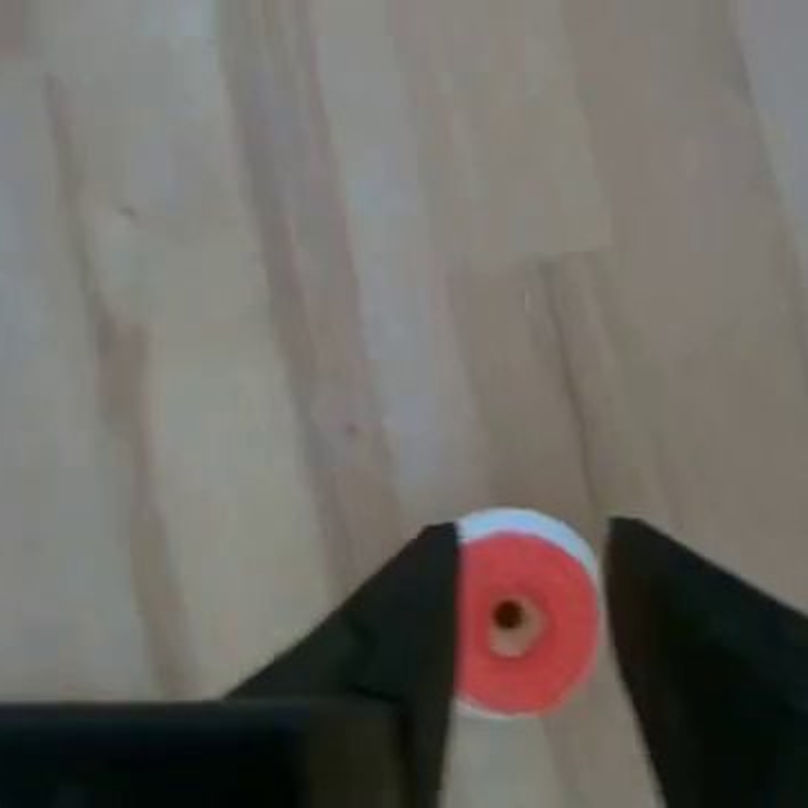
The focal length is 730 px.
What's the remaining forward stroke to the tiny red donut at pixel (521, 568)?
About 1.9 inches
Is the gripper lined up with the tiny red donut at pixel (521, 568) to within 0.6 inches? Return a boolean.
False
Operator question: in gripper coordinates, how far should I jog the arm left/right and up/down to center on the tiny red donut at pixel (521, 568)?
Right: 0.2 inches, down: 1.4 inches
